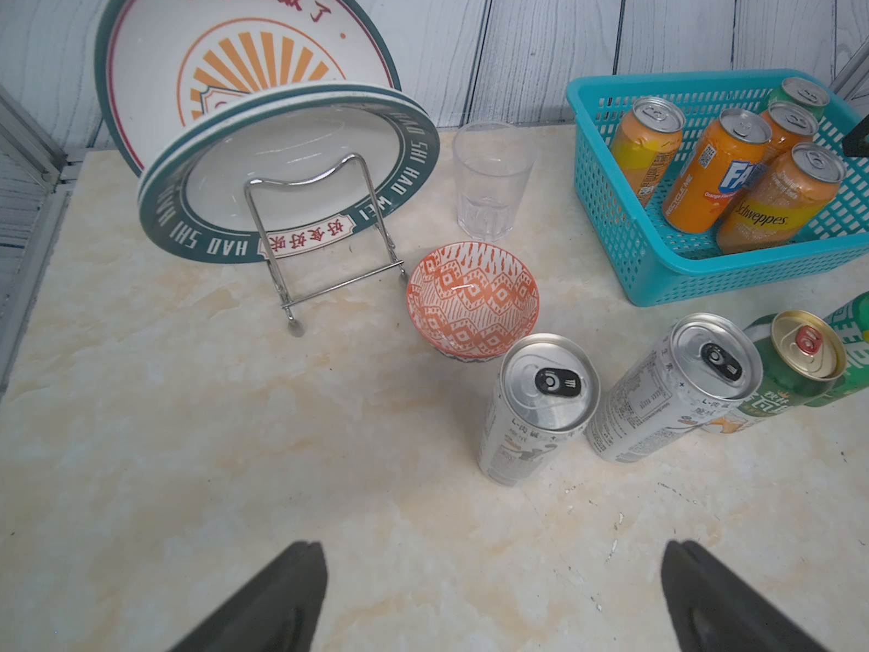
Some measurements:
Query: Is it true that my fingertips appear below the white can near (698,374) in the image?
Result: Yes.
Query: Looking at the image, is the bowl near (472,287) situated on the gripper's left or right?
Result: Left, that's it.
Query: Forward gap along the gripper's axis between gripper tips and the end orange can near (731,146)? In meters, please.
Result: Still 0.341 m.
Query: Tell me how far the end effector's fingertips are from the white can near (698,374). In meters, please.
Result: It's 0.166 m.
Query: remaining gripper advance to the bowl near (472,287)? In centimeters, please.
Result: 28.6 cm forward.
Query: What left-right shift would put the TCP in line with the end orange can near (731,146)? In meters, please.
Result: Looks like 0.243 m to the right.
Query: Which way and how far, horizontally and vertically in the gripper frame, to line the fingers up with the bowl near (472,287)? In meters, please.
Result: The gripper should go 0.010 m to the left and 0.032 m down.
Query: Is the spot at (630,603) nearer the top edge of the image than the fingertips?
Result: No.
